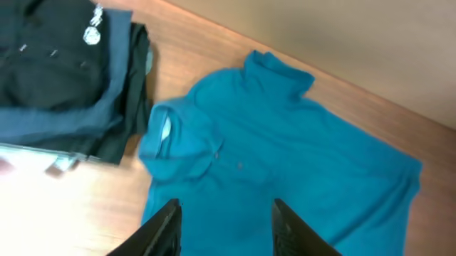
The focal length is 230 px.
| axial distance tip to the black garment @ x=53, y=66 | 27 centimeters |
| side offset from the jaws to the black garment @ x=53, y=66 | left by 25 centimeters |
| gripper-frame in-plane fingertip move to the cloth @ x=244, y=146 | right by 4 centimeters, down by 20 centimeters |
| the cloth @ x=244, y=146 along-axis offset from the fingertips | 39 centimeters |
